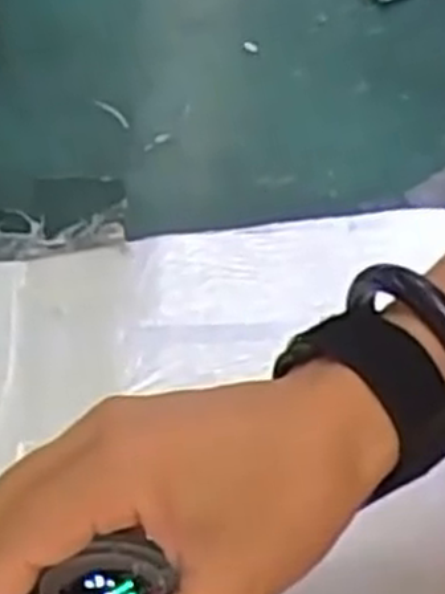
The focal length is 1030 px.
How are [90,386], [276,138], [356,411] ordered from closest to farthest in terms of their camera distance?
1. [356,411]
2. [90,386]
3. [276,138]

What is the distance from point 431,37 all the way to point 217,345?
0.875ft

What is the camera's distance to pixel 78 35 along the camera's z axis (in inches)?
27.08

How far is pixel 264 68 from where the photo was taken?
0.674 metres

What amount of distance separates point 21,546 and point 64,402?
245 mm

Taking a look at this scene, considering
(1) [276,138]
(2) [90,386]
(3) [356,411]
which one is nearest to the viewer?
(3) [356,411]

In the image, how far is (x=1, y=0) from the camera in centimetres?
69.5

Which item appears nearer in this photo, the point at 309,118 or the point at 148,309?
the point at 148,309

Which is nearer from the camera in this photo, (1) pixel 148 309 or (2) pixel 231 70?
(1) pixel 148 309

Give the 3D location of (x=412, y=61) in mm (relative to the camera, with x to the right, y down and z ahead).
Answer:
(116, -143, 678)

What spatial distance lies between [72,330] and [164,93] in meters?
0.185

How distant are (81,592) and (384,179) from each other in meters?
0.384

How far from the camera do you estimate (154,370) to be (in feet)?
1.776

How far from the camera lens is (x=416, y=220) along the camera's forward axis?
22.94 inches

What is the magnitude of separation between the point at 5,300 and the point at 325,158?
0.209 metres

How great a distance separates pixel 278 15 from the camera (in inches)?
27.59

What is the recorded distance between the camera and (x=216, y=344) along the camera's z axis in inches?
21.68

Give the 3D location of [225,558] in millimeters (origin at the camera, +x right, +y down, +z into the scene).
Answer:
(1, 73, 285)

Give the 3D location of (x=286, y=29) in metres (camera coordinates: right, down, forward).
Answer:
(0.039, -0.168, 0.692)

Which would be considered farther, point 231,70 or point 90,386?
point 231,70

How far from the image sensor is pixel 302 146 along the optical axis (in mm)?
639

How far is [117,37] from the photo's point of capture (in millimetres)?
693

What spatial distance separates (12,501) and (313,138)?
0.395 metres
